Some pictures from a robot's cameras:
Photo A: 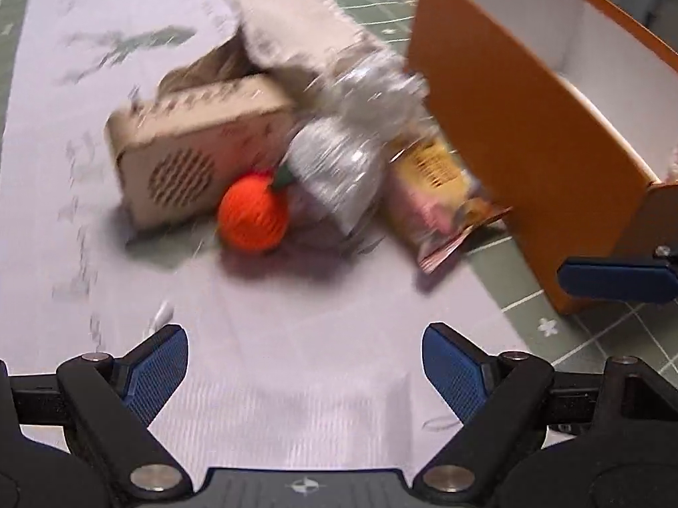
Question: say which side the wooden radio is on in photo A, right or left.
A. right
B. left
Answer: B

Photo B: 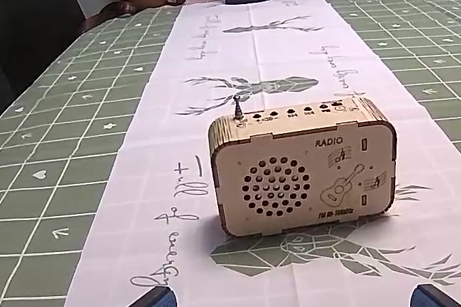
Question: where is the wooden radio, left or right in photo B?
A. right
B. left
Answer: A

